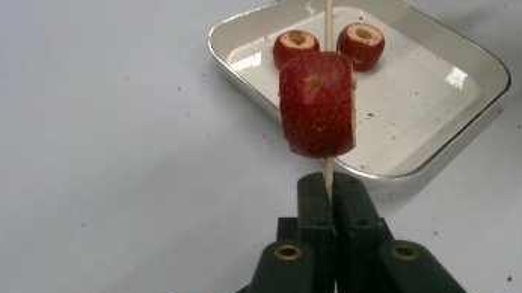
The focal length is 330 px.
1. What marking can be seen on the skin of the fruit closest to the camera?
Small pale speckles
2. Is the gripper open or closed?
Closed on a thin stick
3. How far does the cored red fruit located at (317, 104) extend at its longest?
25 mm
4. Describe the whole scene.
A black gripper holds a thin wooden stick with a piece of red fruit skewered on it. Behind it, a shallow metal tray holds two more red fruit pieces with holes in their tops. The tray sits on a pale surface scattered with small dark specks.
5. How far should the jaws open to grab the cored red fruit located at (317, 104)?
18 mm
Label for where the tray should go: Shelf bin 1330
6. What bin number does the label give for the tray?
1330
